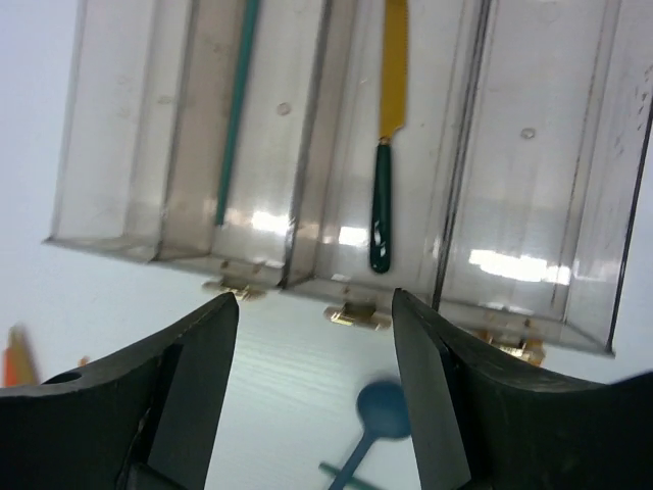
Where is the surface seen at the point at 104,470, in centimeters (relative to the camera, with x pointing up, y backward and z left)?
(-3.6, -6.4, 3.6)

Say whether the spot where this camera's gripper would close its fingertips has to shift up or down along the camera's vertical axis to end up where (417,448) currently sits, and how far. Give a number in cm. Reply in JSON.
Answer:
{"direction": "down", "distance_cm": 3.6}

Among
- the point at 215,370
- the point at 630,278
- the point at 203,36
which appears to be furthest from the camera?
the point at 203,36

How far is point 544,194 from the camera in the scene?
23.3 cm

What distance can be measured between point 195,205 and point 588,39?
260mm

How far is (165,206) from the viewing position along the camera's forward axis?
25.5cm

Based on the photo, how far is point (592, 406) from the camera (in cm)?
4.2

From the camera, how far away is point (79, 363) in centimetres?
32.4

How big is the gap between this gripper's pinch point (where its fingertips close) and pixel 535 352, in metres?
0.127

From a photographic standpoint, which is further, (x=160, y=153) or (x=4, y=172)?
(x=4, y=172)

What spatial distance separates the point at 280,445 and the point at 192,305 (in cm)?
11.8

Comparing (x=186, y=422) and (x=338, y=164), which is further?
(x=338, y=164)

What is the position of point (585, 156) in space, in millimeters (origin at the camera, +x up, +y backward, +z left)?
(52, -227, -146)

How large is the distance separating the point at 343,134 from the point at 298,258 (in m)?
0.088

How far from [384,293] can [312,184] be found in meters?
0.085

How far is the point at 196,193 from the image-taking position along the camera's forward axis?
0.282 metres

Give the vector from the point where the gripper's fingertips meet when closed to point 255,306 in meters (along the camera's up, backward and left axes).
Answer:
(-0.022, -0.134, 0.046)

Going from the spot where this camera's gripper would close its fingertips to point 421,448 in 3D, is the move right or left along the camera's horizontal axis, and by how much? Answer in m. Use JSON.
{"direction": "right", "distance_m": 0.030}

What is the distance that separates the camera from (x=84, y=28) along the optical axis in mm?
319

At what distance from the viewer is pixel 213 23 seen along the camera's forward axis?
289 millimetres

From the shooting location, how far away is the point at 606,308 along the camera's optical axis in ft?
0.748

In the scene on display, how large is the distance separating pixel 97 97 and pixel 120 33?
53 mm

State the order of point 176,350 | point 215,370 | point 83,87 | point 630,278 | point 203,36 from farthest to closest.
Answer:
point 83,87 > point 203,36 > point 630,278 > point 215,370 > point 176,350

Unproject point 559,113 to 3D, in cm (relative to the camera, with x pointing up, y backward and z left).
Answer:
(7.7, -23.0, -13.3)

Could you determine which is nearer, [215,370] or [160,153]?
[215,370]

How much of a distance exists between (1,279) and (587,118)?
0.455 m

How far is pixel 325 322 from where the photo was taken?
0.271m
